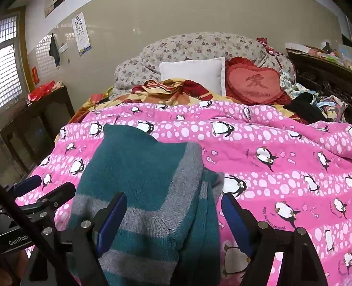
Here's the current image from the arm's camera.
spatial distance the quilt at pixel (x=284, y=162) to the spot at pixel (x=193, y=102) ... 19.0 in.
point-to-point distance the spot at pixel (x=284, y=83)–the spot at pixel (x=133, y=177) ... 33.9 in.
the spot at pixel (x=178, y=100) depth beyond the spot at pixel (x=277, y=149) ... 17.9 in.
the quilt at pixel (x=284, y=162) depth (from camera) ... 9.7 in.
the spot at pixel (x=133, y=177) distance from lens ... 7.4 in.
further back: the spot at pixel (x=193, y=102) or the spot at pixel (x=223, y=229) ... The spot at pixel (x=193, y=102).
